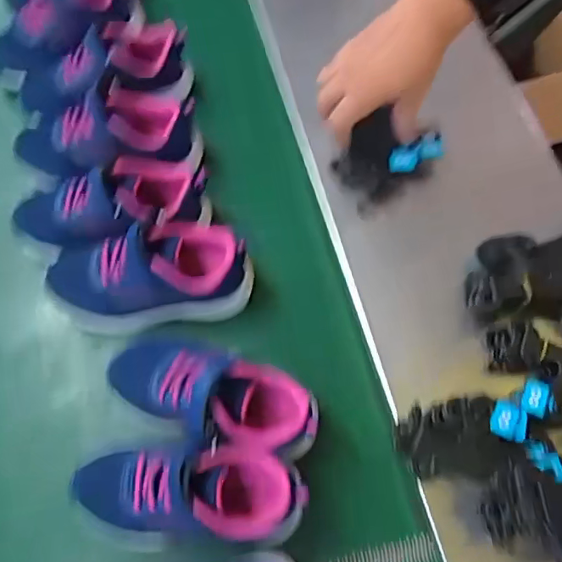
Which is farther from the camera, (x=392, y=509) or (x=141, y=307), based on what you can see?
(x=141, y=307)

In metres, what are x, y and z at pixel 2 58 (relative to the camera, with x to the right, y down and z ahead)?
(-0.289, -0.231, 0.563)

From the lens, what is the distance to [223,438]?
1.199 ft

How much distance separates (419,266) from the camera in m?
0.785

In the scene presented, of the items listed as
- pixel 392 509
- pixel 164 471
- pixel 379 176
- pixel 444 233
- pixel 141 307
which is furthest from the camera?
pixel 444 233

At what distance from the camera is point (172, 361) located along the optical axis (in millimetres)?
406

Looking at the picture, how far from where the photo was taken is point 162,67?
0.536 meters

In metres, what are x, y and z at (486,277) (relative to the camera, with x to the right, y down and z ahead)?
(0.175, -0.002, 0.427)

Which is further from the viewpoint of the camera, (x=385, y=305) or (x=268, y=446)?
(x=385, y=305)

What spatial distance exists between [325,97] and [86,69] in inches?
9.56

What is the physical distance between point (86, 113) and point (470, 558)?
0.509 m

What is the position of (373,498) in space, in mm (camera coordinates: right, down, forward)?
(76, 178, 409)

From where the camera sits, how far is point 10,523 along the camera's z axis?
45.1cm

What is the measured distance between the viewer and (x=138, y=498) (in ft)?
1.175

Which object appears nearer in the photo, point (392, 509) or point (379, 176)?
point (392, 509)

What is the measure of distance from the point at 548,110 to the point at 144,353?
118.9cm

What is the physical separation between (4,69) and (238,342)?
1.268 feet

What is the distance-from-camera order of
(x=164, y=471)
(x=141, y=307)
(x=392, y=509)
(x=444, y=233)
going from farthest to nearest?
1. (x=444, y=233)
2. (x=141, y=307)
3. (x=392, y=509)
4. (x=164, y=471)

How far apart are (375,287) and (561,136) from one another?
2.519 feet

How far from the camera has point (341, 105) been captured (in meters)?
0.448

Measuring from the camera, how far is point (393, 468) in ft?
1.396

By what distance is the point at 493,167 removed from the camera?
30.70 inches

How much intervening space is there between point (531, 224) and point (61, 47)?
65.9cm
